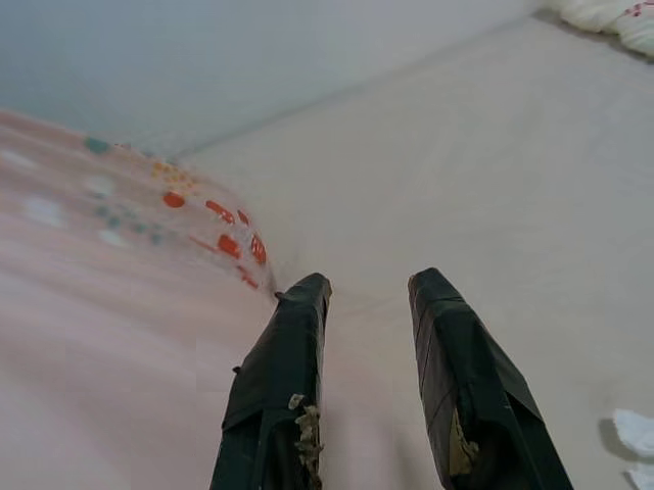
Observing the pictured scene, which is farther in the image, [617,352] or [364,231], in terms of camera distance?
[364,231]

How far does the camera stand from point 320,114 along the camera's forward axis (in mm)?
847

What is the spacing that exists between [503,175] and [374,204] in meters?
0.174

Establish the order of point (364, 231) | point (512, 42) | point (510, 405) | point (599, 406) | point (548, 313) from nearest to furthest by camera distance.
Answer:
point (510, 405) → point (599, 406) → point (548, 313) → point (364, 231) → point (512, 42)

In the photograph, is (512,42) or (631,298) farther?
(512,42)

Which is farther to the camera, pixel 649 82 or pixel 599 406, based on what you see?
pixel 649 82

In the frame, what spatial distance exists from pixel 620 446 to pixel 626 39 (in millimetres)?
620

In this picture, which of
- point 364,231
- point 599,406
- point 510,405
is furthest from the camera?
point 364,231

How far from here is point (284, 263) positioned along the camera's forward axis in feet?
1.857

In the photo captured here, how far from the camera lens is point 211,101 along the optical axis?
868 millimetres

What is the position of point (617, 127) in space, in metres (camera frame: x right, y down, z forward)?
(0.376, -0.148, 0.530)

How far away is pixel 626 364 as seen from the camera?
33.6 cm

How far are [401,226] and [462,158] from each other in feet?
0.484

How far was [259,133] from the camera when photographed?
881 mm

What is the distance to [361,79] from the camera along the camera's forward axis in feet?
2.884

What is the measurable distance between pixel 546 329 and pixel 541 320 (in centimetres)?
1.0

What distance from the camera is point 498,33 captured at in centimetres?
84.5

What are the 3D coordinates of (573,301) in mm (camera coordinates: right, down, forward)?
(235, 57, 391)

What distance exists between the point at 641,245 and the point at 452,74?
512mm

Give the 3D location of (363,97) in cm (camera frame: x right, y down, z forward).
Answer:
(7.5, -29.3, 84.1)

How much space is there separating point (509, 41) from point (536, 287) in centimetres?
61.2

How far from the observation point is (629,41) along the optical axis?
62.8 cm

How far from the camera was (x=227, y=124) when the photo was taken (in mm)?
904
